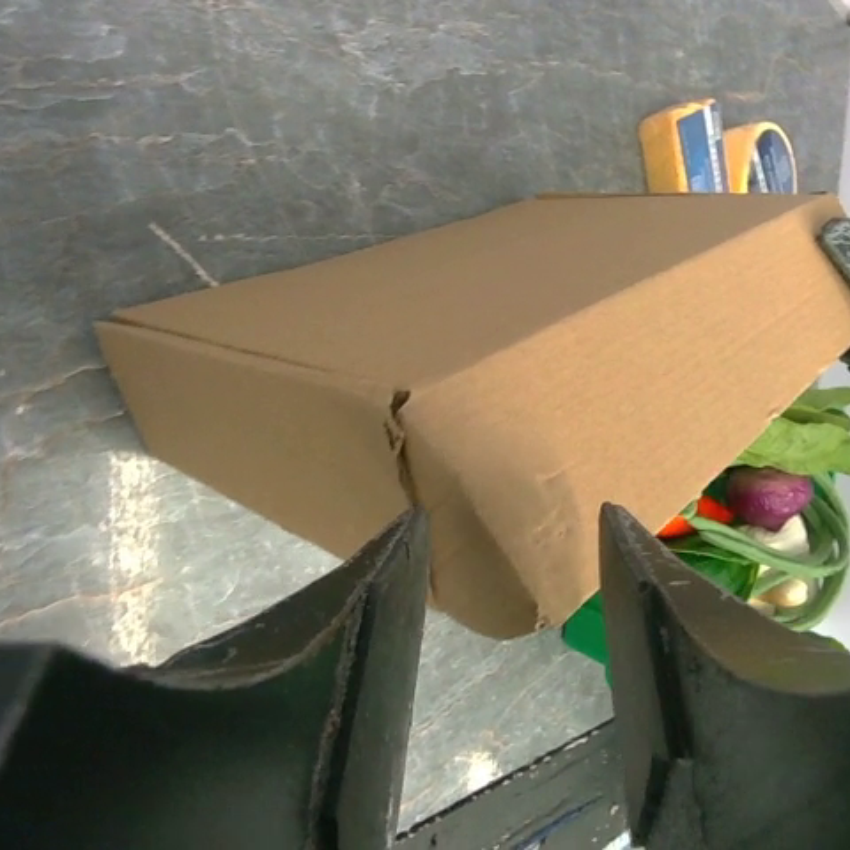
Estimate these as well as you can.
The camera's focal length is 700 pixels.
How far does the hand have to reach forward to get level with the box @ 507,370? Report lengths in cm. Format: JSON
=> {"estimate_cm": 3.4}
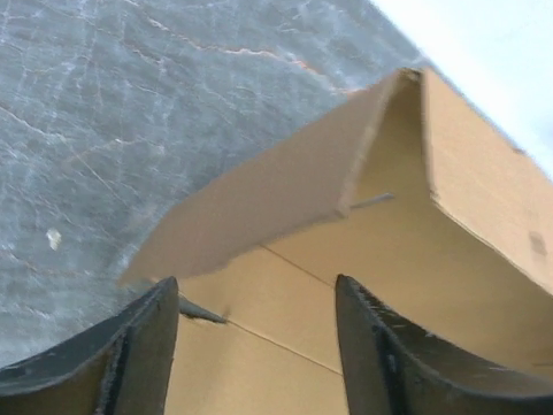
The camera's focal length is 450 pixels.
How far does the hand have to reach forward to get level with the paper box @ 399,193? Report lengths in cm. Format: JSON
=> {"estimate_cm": 6.9}
